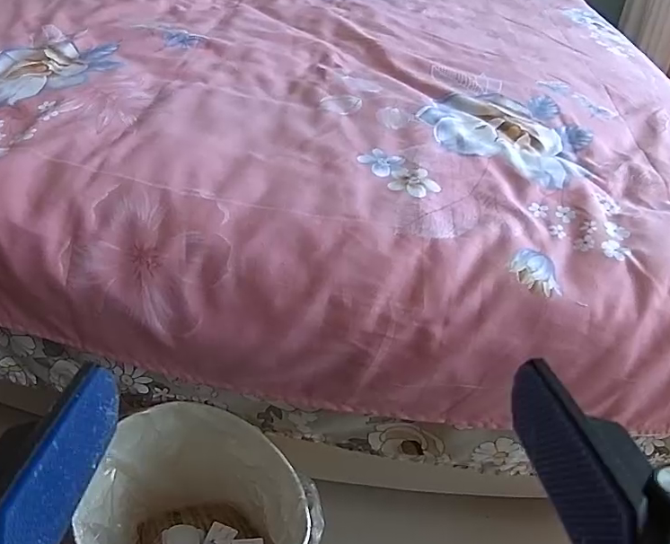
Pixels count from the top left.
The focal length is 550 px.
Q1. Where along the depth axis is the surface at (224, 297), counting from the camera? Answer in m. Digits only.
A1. 0.451

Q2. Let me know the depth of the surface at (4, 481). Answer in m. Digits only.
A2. 0.076

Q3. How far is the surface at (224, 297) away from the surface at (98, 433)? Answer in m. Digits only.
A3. 0.346

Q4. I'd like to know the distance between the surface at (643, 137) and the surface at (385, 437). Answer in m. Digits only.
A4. 0.547

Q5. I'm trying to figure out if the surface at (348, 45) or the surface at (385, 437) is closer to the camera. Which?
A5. surface at (385, 437)

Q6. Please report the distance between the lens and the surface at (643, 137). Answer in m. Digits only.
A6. 0.690

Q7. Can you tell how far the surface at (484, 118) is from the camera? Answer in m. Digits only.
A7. 0.649

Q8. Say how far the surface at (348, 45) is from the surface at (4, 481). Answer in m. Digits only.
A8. 0.803

